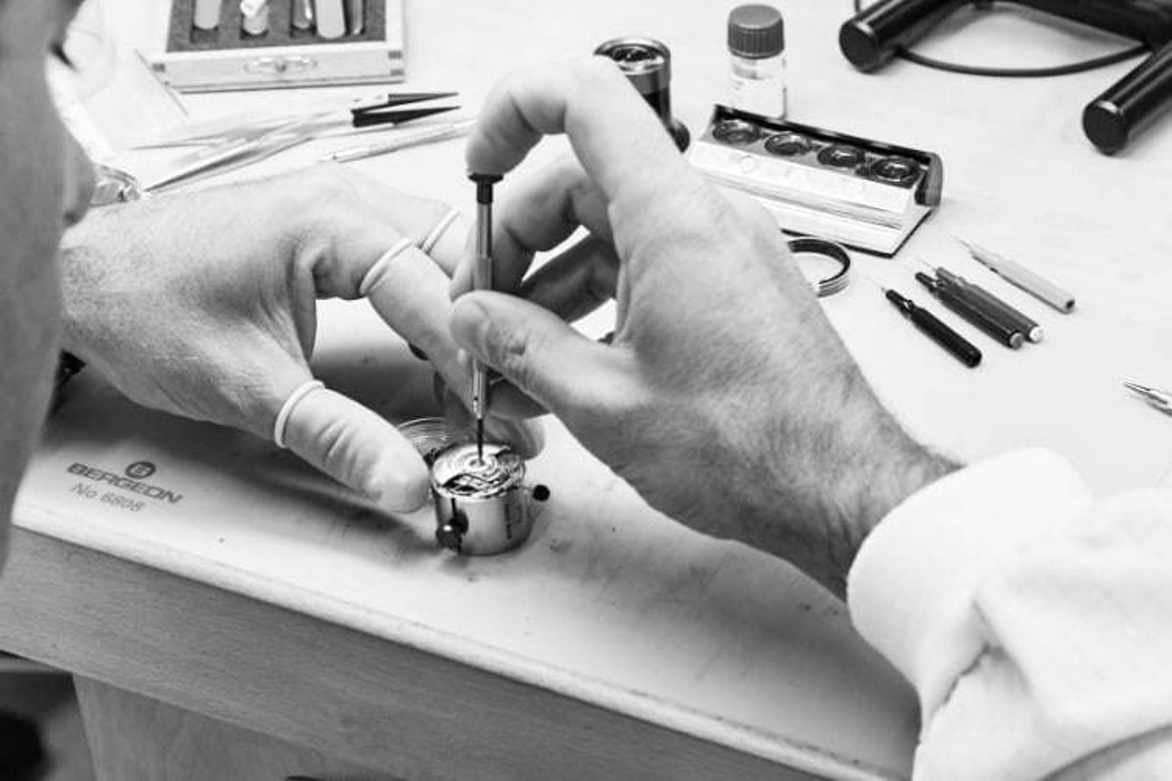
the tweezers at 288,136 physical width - 1 cm
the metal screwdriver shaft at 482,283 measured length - 8 cm
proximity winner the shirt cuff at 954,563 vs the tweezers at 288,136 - The shirt cuff
